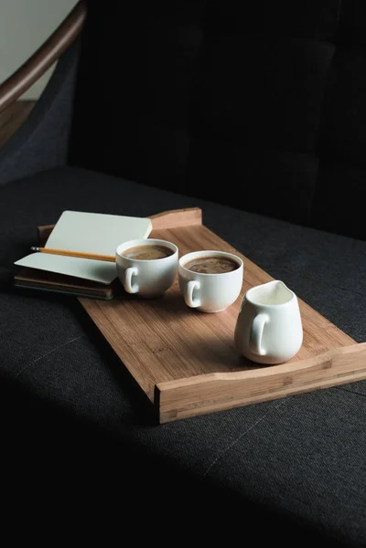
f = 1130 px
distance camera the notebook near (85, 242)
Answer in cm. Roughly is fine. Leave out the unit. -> 158
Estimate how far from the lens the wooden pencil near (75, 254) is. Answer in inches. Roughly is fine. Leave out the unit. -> 61
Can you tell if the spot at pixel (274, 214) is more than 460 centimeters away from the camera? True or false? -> false
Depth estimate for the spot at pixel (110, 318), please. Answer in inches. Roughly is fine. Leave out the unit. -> 57
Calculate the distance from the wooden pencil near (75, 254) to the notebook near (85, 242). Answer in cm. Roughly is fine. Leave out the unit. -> 3
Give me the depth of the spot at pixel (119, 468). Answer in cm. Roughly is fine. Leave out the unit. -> 129
